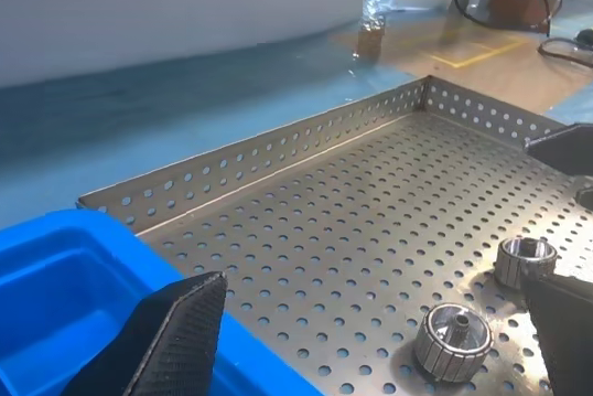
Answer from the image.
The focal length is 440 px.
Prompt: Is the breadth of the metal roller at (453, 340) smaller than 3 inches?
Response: Yes

